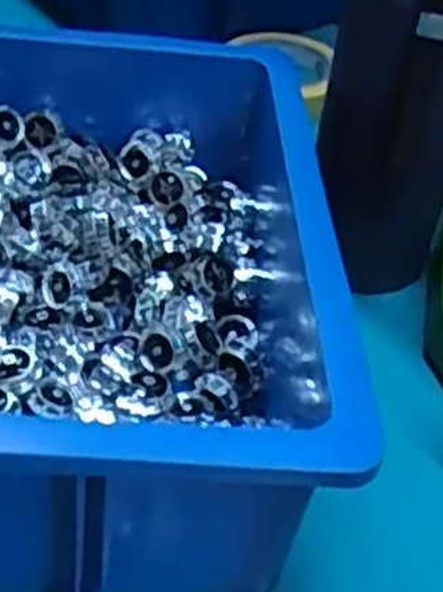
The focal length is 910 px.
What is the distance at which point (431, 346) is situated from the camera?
1.679 feet

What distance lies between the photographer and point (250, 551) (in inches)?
14.98

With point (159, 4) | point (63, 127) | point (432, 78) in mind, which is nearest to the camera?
point (432, 78)

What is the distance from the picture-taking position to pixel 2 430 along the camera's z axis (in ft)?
1.005

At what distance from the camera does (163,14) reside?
0.791 m

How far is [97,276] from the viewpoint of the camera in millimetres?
501

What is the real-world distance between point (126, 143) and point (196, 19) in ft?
0.968

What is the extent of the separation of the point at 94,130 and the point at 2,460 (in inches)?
12.64

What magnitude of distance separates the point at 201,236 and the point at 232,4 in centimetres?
40.3

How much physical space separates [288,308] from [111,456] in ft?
0.690

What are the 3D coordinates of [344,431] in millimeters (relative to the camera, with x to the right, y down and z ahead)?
(42, 46, 318)

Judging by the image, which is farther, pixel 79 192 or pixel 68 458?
pixel 79 192

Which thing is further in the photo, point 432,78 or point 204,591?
point 432,78

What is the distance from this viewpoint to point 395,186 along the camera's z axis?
1.704 feet

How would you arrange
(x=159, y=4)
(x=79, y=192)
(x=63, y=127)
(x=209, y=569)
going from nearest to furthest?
(x=209, y=569) → (x=79, y=192) → (x=63, y=127) → (x=159, y=4)

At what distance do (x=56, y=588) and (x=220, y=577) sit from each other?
6.7cm

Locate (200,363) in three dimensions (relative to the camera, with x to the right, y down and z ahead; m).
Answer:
(-0.011, 0.034, 0.465)

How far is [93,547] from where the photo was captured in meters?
0.351

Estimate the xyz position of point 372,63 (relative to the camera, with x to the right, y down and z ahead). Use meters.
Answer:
(0.081, -0.124, 0.478)

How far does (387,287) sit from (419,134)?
11.0 centimetres

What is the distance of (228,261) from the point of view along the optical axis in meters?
0.492

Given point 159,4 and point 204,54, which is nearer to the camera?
point 204,54

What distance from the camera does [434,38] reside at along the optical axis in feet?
1.470
